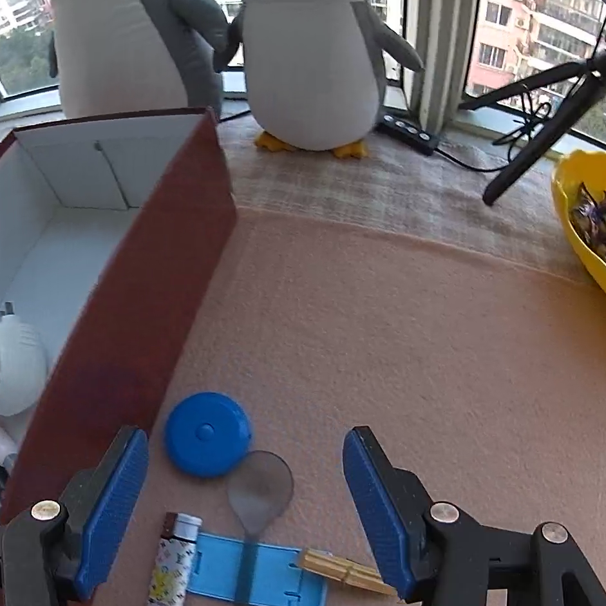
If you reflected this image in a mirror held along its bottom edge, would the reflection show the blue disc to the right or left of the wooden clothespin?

left

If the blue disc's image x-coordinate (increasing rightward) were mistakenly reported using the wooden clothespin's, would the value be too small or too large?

too large

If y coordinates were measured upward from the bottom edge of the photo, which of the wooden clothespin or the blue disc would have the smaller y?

the wooden clothespin

